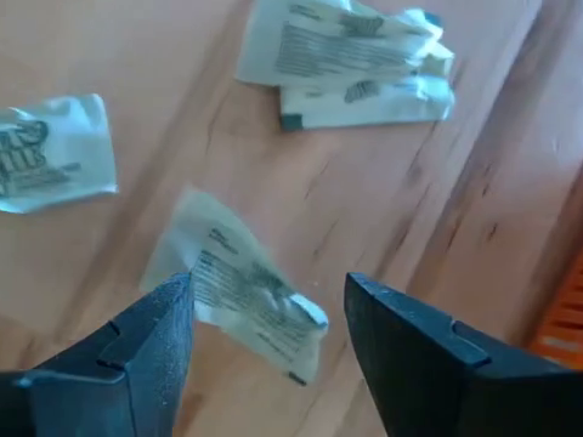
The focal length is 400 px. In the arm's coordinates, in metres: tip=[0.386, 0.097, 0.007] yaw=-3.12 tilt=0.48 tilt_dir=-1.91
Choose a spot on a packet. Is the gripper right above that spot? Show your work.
Packet: pixel (13, 159)
Going straight down, the gripper lands at: (264, 284)
Offset right in the image ~ -0.071 m
Offset up in the image ~ 0.035 m
Image right, in the arm's axes = (cos(yaw), sin(yaw)) = (cos(-3.12), sin(-3.12)) = (-1.000, -0.022)
Image up, in the arm's axes = (-sin(yaw), cos(yaw)) = (0.022, -1.000)
Move = offset right * image right + offset up * image up = -0.071 * (-1.000, -0.022) + 0.035 * (0.022, -1.000) = (0.072, -0.033) m
Goal = tip + move = (0.386, 0.097) + (0.072, -0.033) = (0.458, 0.064) m
Distance to move = sqrt(0.072**2 + (-0.033)**2) = 0.079 m
Lined up (within 0.02 m)? 0.079 >= 0.02, so no
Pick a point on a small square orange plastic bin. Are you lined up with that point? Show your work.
Small square orange plastic bin: pixel (577, 334)
Going straight down, the gripper lands at: (264, 284)
Offset right in the image ~ 0.113 m
Offset up in the image ~ -0.018 m
Image right, in the arm's axes = (cos(yaw), sin(yaw)) = (cos(-3.12), sin(-3.12)) = (-1.000, -0.022)
Image up, in the arm's axes = (-sin(yaw), cos(yaw)) = (0.022, -1.000)
Move = offset right * image right + offset up * image up = 0.113 * (-1.000, -0.022) + (-0.018) * (0.022, -1.000) = (-0.113, 0.016) m
Goal = tip + move = (0.386, 0.097) + (-0.113, 0.016) = (0.273, 0.113) m
Distance to move = sqrt((-0.113)**2 + 0.016**2) = 0.114 m
Lined up (within 0.02 m)? 0.114 >= 0.02, so no
